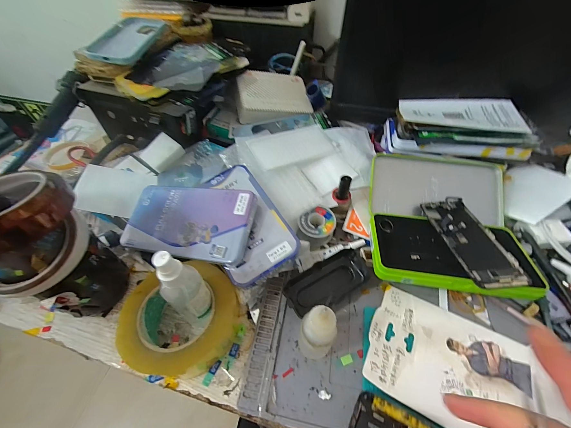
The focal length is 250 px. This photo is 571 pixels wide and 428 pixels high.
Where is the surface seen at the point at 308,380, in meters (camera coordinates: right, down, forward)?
(0.025, 0.179, 0.266)

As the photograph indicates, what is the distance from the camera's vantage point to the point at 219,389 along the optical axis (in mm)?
267

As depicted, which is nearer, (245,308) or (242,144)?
(245,308)

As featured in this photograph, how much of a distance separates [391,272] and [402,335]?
72 millimetres

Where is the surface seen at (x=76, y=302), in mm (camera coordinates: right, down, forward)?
(-230, 98, 273)

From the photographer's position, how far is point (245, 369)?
10.86 inches

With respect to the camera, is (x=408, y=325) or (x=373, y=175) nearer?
(x=408, y=325)

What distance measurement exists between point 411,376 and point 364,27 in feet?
1.742

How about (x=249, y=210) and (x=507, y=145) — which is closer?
(x=249, y=210)

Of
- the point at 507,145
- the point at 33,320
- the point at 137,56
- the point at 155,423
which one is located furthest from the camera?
the point at 155,423

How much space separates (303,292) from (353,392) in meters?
0.115

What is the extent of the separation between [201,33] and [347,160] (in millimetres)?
382

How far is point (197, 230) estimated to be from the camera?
0.319 meters

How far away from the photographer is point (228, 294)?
0.949 feet

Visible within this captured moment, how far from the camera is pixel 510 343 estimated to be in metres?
0.284

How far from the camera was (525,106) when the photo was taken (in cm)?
44.6

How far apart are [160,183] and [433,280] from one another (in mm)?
412

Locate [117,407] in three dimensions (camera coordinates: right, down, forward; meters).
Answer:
(-0.548, 0.631, 0.809)

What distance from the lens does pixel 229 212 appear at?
1.041 feet

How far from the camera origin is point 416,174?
38.7cm

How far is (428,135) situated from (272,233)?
11.42 inches

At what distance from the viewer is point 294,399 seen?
257 millimetres

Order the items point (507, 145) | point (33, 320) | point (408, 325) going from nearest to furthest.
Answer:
1. point (408, 325)
2. point (33, 320)
3. point (507, 145)
